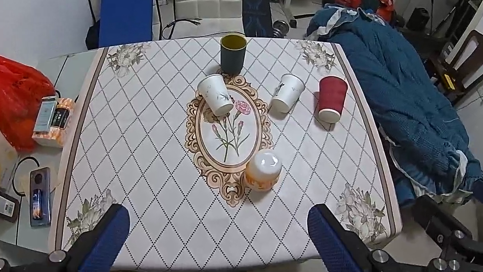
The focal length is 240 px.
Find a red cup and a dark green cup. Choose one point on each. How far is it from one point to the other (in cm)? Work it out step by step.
Red cup: pixel (332, 98), depth ≈ 58.0 cm
Dark green cup: pixel (233, 53), depth ≈ 61.1 cm
Difference across the image ≈ 28.9 cm
Depth difference = 61.1 − 58.0 = 3.1 cm
Straight-line distance = √(difference across the image² + depth difference²) = √(28.9² + 3.1²) = 29.1 cm
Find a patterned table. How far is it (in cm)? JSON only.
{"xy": [145, 170], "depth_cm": 54.6}
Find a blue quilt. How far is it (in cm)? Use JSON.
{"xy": [407, 99], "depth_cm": 108.0}
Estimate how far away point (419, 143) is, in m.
0.900
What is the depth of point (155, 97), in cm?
65.1
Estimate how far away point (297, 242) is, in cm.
46.6
